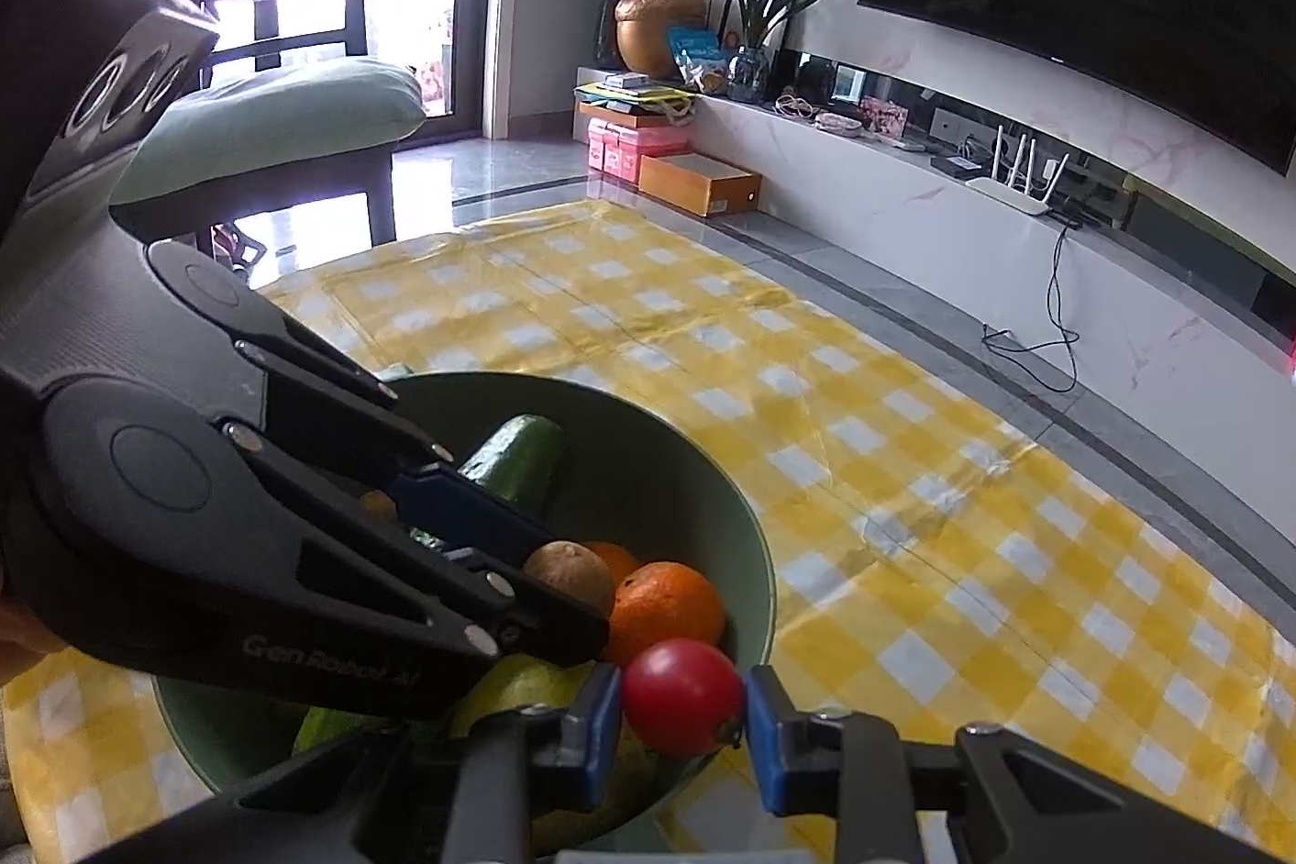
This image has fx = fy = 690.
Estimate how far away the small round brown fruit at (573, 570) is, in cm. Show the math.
True size: about 2.4 cm
Opposite edges: (536, 550), (613, 592)
Apparent size = sqrt((613 - 536)^2 + (592 - 550)^2) = 88 px
Depth = focal length * true size / apparent size = 690 * 2.4 / 88 = 18.8 cm
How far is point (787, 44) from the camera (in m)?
1.783
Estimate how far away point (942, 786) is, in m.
0.087
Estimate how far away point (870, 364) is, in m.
0.463
